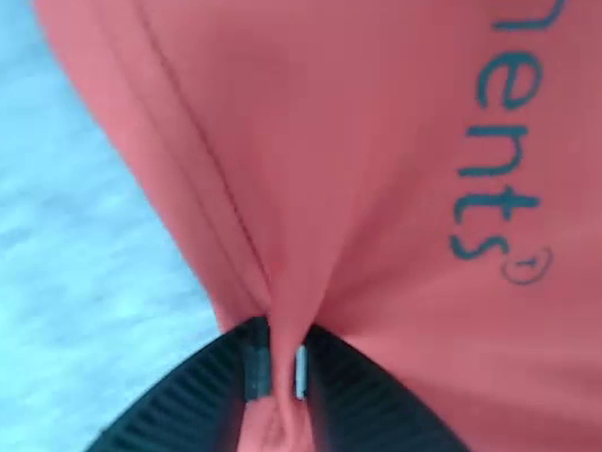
| further back: the spot at pixel column 1, row 186 or the spot at pixel column 167, row 304 | the spot at pixel column 167, row 304 |
| estimated depth of the spot at pixel column 594, row 404 | 6.3 inches |
| closest between the spot at pixel column 14, row 32 and the spot at pixel column 58, row 231 | the spot at pixel column 14, row 32 |
